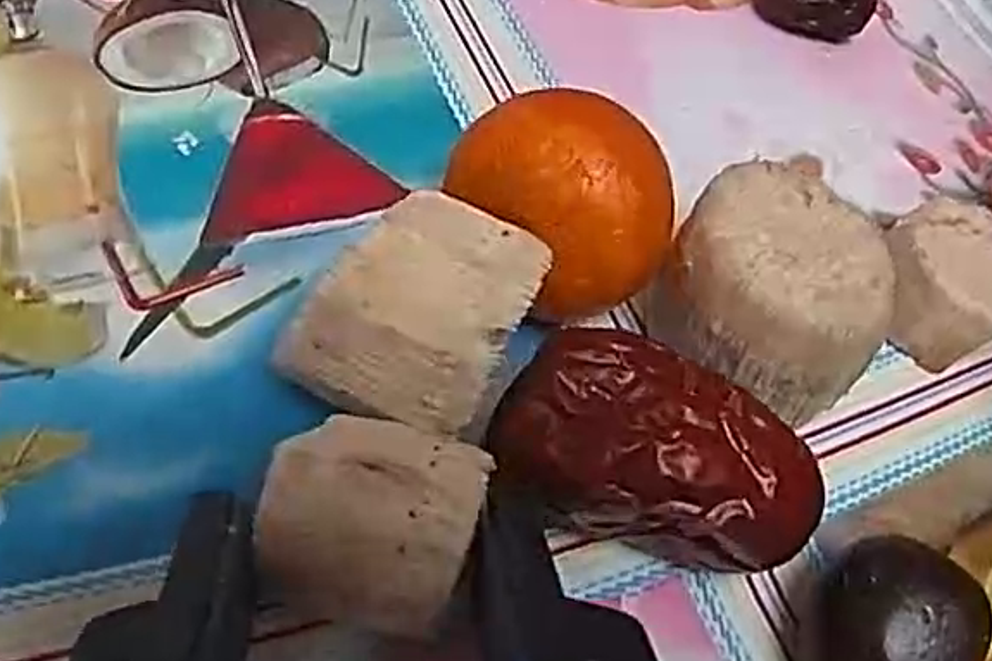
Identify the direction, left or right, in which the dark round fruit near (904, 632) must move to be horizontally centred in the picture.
left
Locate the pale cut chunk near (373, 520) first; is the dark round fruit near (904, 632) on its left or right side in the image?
right
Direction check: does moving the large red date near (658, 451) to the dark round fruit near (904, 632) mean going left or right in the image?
right
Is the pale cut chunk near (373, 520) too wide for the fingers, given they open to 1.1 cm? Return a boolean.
true
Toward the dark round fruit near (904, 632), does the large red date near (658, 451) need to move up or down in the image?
down
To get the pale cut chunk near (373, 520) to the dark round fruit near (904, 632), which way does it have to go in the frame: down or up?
down
